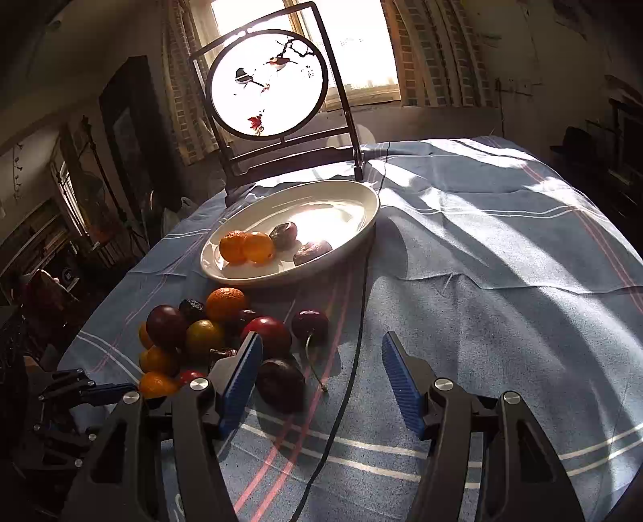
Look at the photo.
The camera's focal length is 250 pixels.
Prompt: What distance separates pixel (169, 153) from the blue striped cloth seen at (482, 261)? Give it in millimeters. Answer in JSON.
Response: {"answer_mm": 1872}

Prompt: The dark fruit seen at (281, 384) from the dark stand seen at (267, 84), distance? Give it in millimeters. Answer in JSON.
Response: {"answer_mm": 609}

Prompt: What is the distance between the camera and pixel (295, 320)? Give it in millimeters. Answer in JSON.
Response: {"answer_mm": 194}

